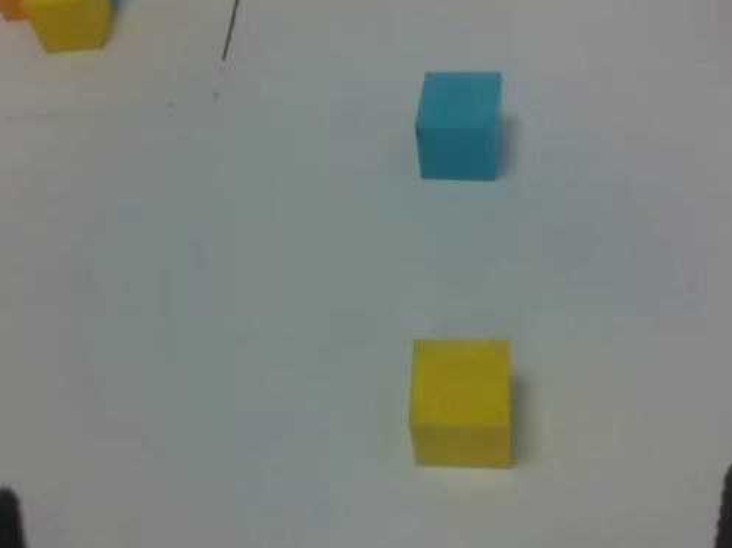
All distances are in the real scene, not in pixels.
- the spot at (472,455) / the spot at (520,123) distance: 8.2in.
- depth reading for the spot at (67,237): 19.4in.
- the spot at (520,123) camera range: 19.6in.
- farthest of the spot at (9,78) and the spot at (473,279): The spot at (9,78).
